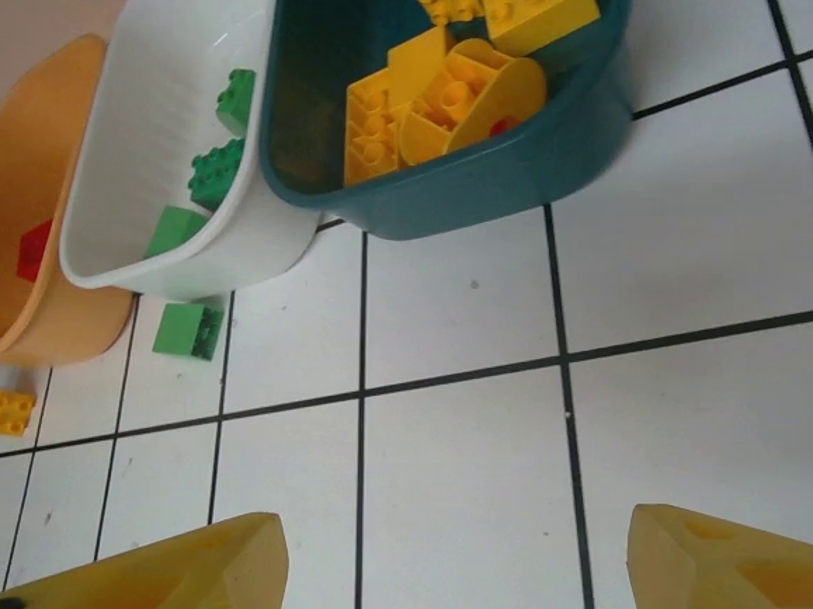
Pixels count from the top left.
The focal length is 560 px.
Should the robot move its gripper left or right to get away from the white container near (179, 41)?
Right
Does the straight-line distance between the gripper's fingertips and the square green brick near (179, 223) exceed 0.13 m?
Yes
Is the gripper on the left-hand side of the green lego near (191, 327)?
No
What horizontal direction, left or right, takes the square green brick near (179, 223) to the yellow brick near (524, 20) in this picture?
Right
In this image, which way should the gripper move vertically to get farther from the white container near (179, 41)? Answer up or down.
Down
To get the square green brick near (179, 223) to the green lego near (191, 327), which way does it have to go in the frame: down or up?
Down
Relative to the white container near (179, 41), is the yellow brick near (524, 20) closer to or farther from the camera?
Closer
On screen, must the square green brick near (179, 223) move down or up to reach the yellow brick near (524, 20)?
Up
